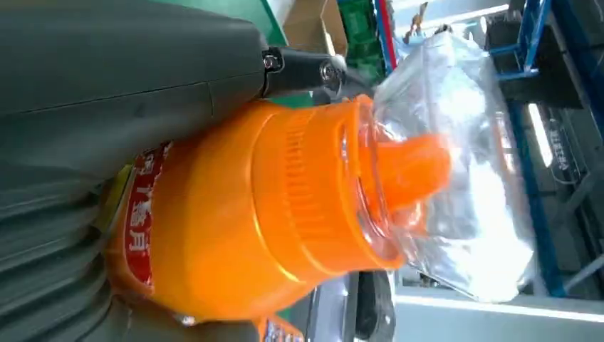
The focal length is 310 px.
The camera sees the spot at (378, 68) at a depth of 9.9 feet.
